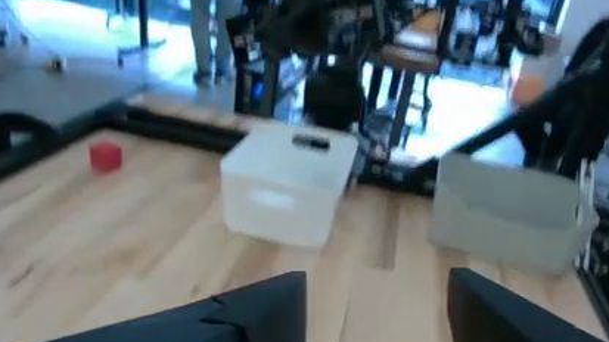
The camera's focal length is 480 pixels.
depth of the point at (235, 167)
Tell me briefly. Answer: About 58.4 centimetres.
How far does the point at (561, 19) lie from the point of view of this shot? Tell me briefly. Answer: 360.5 centimetres, roughly.
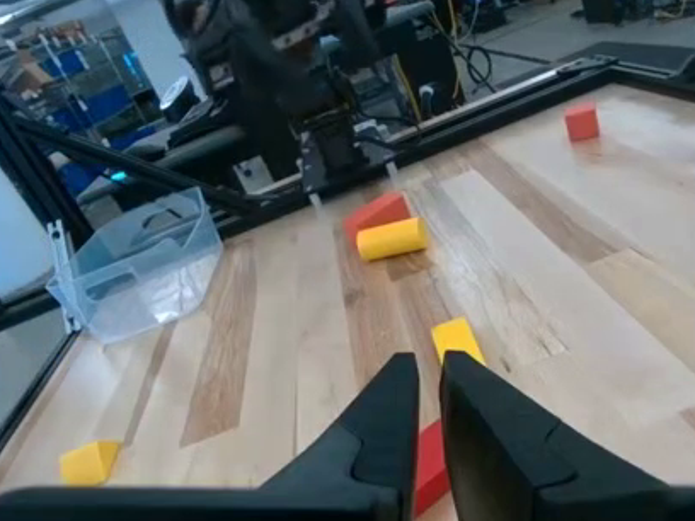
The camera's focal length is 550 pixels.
depth of the point at (687, 298)
Tell me briefly. Answer: About 32.1 centimetres.
How far does the point at (561, 458) lie from the point of view of this shot? Tell me briefly. Answer: 6.2 centimetres, roughly.
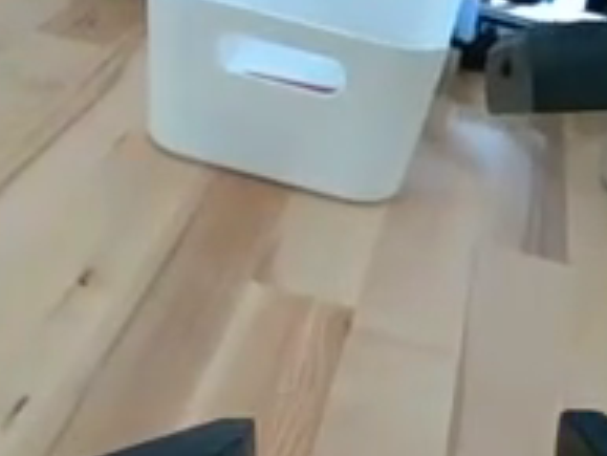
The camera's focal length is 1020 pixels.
depth of the point at (287, 127)
Tell me briefly. Answer: About 47.1 centimetres.
How far does the point at (366, 287) lie from the point of view of this shot? Tell me briefly. Answer: 42.6 centimetres, roughly.
